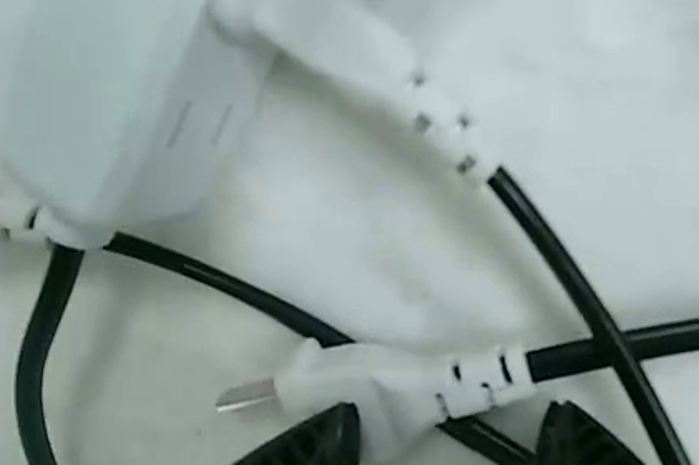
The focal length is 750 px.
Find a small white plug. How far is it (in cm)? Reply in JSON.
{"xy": [404, 392], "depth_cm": 12.9}
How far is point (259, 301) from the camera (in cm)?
13.2
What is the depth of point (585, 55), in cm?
11.2
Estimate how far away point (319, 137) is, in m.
0.12
